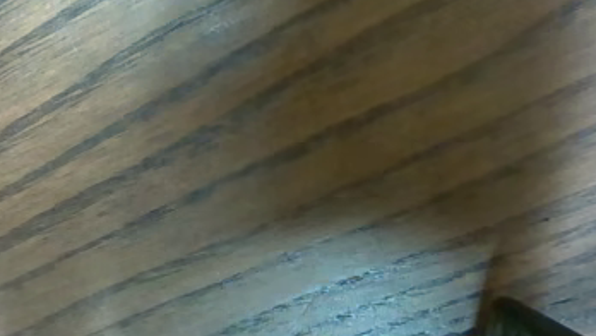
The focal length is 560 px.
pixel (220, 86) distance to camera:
9 cm
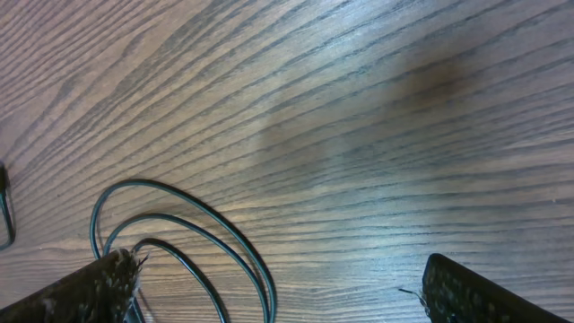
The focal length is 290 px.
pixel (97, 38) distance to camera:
18 cm
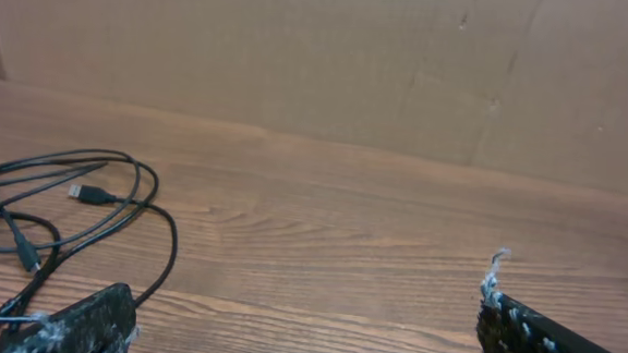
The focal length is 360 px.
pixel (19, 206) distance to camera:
34 cm
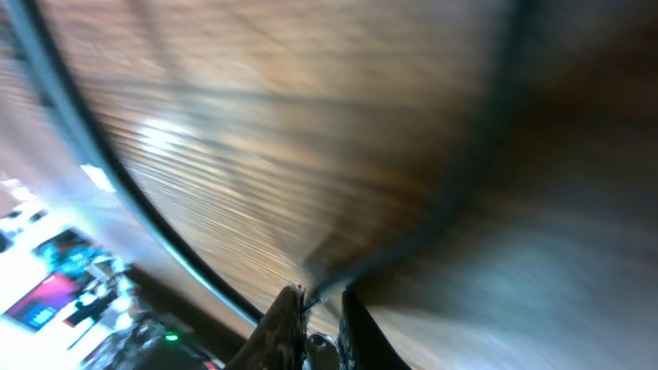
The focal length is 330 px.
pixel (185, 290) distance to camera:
30 cm
